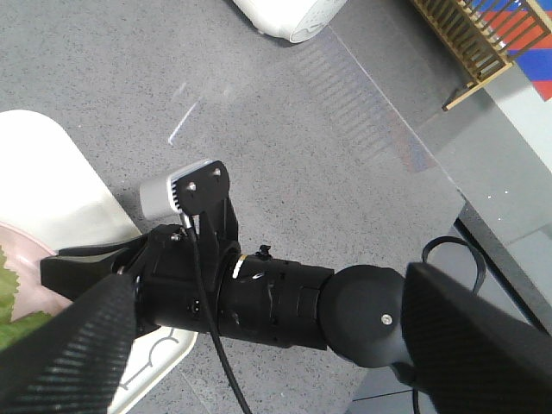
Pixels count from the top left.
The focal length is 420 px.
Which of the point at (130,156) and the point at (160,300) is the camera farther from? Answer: The point at (130,156).
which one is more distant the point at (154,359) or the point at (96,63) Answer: The point at (96,63).
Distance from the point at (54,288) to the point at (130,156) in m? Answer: Approximately 0.178 m.
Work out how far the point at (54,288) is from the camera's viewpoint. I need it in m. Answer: Approximately 0.314 m.
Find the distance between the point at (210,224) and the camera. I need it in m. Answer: Approximately 0.285 m.
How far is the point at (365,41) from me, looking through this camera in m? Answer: Approximately 0.958 m.
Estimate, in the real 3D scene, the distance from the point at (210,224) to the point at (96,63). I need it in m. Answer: Approximately 0.308 m.
